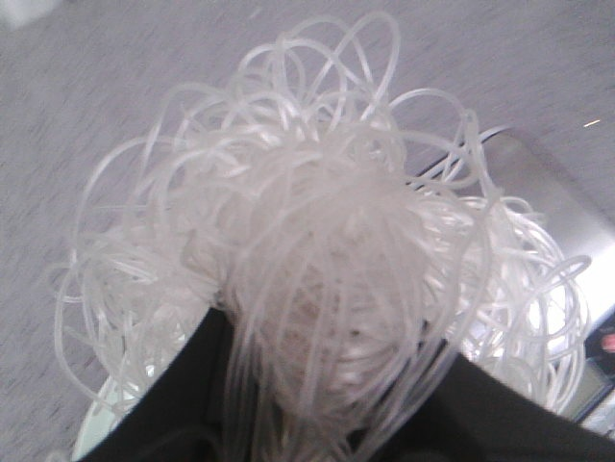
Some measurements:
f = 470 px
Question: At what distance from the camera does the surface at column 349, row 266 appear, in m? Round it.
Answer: 0.11 m.

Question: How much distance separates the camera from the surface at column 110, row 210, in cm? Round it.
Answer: 36 cm.

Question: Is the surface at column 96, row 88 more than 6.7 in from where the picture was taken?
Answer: Yes.

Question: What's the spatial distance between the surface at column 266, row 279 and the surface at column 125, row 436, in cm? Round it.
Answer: 4 cm.

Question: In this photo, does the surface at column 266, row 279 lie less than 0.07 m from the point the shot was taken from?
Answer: No.

